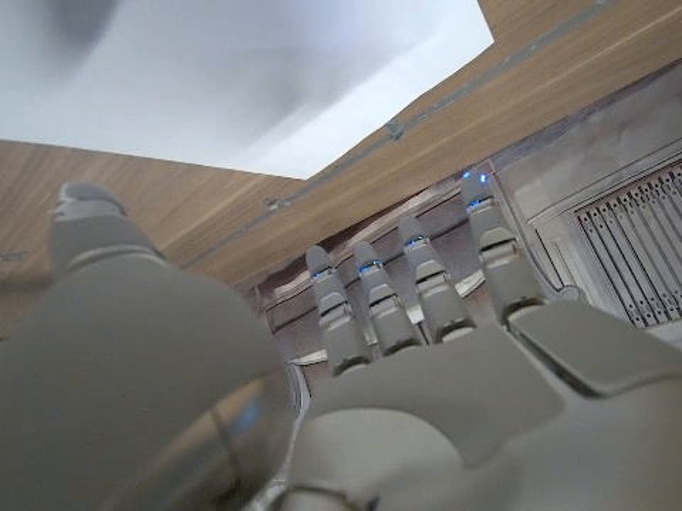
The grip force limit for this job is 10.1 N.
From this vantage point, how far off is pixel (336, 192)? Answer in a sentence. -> The picture puts pixel (336, 192) at a depth of 42.4 centimeters.
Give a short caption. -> Robot hand beside a wooden surface
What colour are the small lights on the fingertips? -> Blue
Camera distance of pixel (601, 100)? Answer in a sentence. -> The range from the camera to pixel (601, 100) is 44.7 centimeters.
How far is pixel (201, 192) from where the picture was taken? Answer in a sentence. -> Pixel (201, 192) has a depth from the camera of 30.2 centimeters.
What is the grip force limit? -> The grip force limit is 10.1 N.
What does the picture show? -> A grey robotic hand with small lights on its fingers reaches over a wooden surface with a white sheet on it, beside a metallic-looking panel with slots.
